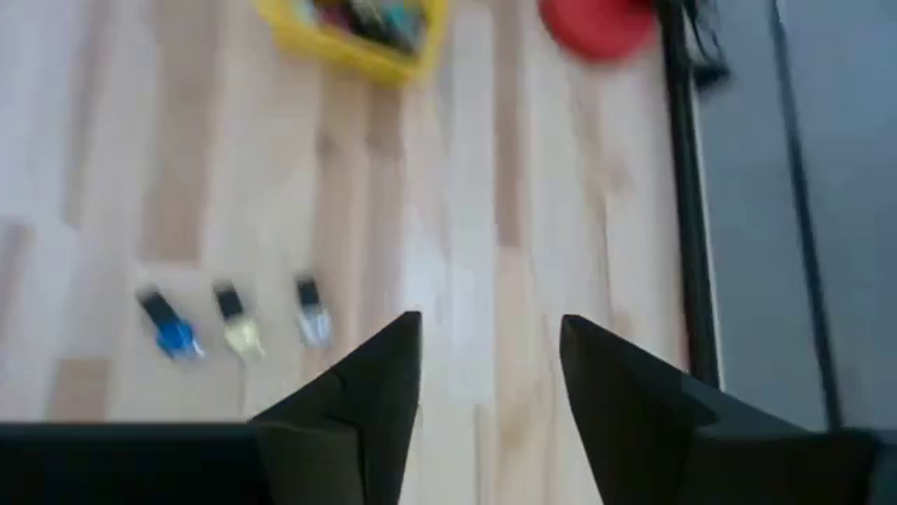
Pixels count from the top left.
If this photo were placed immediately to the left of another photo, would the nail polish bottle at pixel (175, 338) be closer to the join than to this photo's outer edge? no
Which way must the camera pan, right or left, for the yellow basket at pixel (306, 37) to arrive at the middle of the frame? left
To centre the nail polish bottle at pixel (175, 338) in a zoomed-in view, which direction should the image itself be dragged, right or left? right
